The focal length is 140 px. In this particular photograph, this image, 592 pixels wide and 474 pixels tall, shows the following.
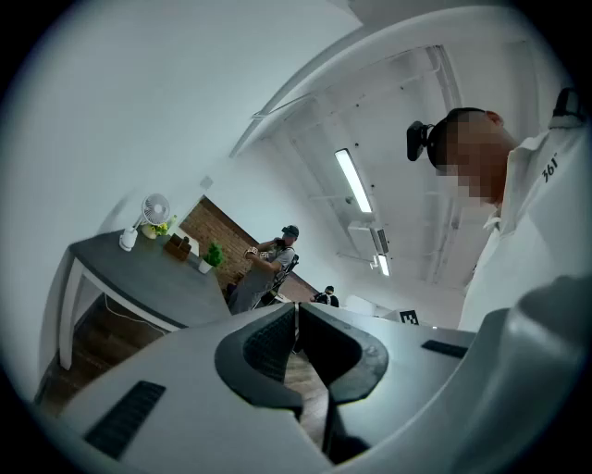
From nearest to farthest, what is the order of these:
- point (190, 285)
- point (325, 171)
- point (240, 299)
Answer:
point (190, 285), point (240, 299), point (325, 171)

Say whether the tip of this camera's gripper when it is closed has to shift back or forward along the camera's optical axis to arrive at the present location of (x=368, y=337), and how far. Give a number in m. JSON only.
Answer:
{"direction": "back", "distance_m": 0.051}

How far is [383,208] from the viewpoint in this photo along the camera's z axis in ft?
9.950

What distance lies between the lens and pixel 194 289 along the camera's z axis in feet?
2.606

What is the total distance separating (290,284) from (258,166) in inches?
122.66

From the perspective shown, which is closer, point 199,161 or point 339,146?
point 199,161

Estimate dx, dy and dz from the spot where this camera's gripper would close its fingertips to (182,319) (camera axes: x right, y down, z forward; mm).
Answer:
(-523, 306, 352)

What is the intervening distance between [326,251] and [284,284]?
5.463 ft

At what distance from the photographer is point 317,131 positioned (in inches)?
91.51

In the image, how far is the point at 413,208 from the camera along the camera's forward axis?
8.277 ft

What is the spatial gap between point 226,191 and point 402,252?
4.839 m

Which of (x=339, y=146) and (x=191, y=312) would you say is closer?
(x=191, y=312)

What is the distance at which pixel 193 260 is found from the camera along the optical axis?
1255 millimetres

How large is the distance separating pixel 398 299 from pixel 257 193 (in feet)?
17.364

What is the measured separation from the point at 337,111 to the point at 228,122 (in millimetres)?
1766

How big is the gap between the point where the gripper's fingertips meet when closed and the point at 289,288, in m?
3.948

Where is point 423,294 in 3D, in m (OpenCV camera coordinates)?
(3.991, 1.854, 3.556)

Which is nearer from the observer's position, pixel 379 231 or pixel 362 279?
pixel 379 231

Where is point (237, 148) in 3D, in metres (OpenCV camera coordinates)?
(-0.986, -1.400, 1.890)

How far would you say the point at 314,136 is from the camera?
2445 mm

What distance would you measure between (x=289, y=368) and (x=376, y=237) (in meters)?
3.027

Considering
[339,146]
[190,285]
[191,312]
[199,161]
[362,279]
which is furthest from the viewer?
[362,279]

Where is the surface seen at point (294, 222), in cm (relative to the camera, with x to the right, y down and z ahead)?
(-14.5, -39.1, 358.9)

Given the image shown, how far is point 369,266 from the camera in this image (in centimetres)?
506.6

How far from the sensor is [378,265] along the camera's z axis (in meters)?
3.807

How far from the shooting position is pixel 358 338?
0.194 feet

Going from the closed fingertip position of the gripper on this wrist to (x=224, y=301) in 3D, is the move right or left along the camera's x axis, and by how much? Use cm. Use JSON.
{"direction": "left", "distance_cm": 60.7}
